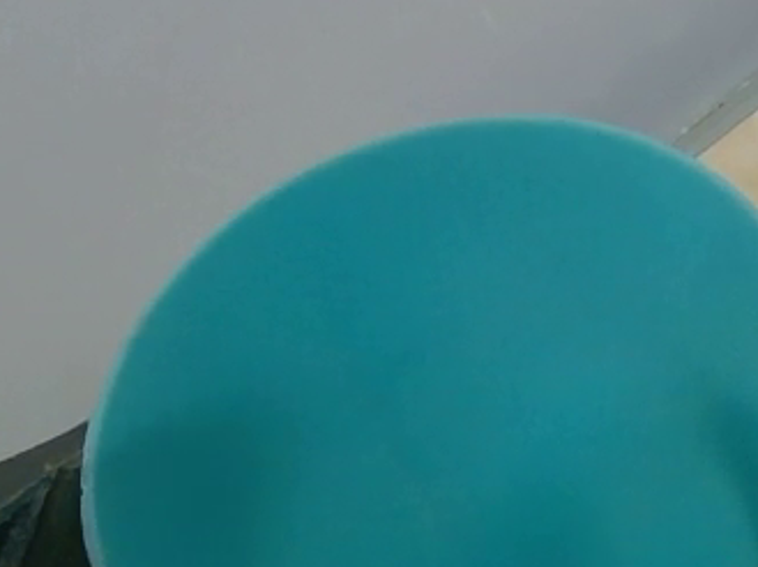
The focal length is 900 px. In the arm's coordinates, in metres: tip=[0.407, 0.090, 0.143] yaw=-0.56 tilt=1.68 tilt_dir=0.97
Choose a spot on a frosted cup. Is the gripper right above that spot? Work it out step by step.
Frosted cup: at (455, 450)
Going straight down, the gripper lands at: (485, 382)
Offset right in the picture ≈ -0.007 m
Offset up in the picture ≈ -0.008 m
Picture right, in the arm's axes = (cos(yaw), sin(yaw)) = (cos(-0.56), sin(-0.56)) = (0.847, -0.531)
Picture up, in the arm's axes = (-sin(yaw), cos(yaw)) = (0.531, 0.847)
Move = offset right * picture right + offset up * picture up = -0.007 * (0.847, -0.531) + (-0.008) * (0.531, 0.847) = (-0.010, -0.003) m
Target = tip + move = (0.407, 0.090) + (-0.010, -0.003) = (0.397, 0.087) m
Length of the move = sqrt((-0.010)^2 + (-0.003)^2) = 0.010 m
Lined up (within 0.02 m)? 0.010 < 0.02, so yes
